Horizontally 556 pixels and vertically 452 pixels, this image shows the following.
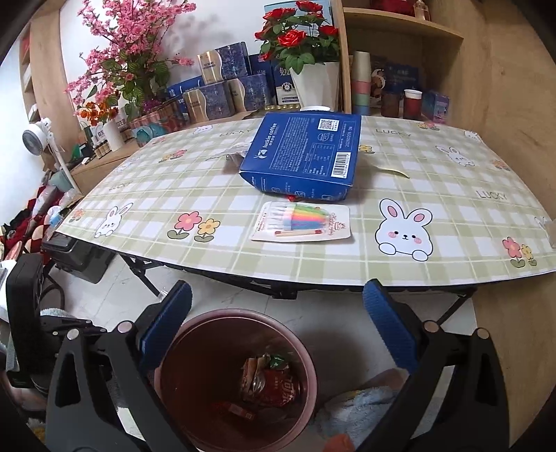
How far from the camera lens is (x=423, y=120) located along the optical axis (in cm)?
57.9

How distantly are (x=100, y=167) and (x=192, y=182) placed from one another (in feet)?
3.708

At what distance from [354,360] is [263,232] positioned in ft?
1.753

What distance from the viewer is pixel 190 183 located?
1.180 feet

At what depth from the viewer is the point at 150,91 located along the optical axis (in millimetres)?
866

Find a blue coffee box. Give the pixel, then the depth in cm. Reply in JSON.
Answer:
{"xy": [302, 153], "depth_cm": 26.3}

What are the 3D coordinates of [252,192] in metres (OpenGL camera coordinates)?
(-0.038, 0.044, -0.306)

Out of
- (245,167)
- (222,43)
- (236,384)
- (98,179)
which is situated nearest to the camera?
(245,167)

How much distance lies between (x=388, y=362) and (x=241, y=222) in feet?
1.970

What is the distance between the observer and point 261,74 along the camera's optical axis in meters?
0.719

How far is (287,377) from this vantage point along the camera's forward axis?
38.9 centimetres

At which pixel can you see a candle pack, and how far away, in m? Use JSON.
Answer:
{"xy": [302, 223], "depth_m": 0.235}

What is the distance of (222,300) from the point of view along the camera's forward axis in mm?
720

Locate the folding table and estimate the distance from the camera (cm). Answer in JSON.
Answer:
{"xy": [452, 216], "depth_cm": 21.5}

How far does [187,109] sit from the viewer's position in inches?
34.50

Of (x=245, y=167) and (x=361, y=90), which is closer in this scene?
(x=245, y=167)

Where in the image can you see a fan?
(38, 132)

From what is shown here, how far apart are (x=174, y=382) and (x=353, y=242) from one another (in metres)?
0.382

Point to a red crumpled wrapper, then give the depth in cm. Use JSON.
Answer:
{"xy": [275, 382], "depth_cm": 37.8}

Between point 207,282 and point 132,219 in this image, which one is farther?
point 207,282

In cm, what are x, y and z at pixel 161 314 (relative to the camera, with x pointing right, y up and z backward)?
(-5.0, -3.9, -7.6)

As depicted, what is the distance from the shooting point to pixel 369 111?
2.006ft
